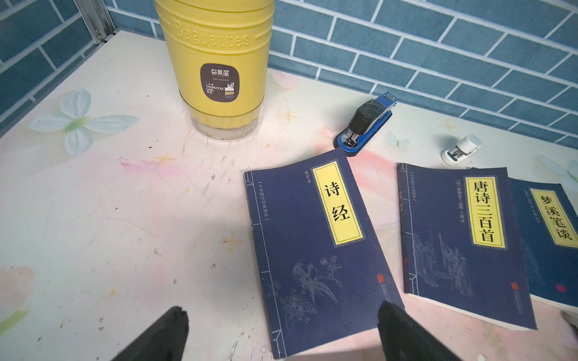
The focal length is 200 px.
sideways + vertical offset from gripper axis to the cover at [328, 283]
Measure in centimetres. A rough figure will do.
Right 5 centimetres and down 8 centimetres
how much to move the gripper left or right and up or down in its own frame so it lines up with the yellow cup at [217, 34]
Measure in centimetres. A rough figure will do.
Left 6 centimetres and up 12 centimetres
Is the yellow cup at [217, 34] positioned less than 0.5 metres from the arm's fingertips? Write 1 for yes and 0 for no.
1
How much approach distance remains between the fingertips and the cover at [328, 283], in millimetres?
About 81 millimetres
